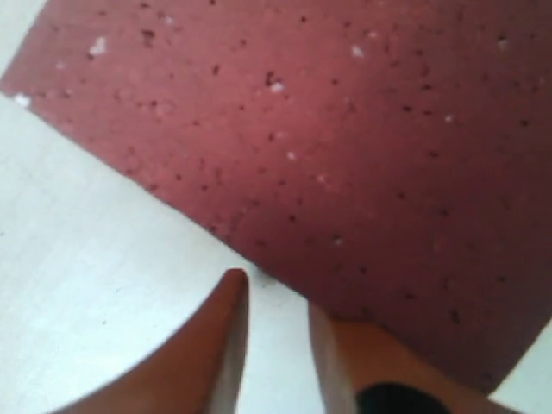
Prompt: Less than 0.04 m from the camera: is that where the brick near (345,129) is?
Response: no

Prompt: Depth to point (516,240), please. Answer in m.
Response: The distance between the lens and point (516,240) is 0.083 m.

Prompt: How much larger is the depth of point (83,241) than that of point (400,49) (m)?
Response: Point (83,241) is more remote from the camera than point (400,49) by 0.057 m.

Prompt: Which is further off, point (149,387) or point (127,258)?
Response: Comparing point (127,258) and point (149,387), the more distant object is point (127,258).

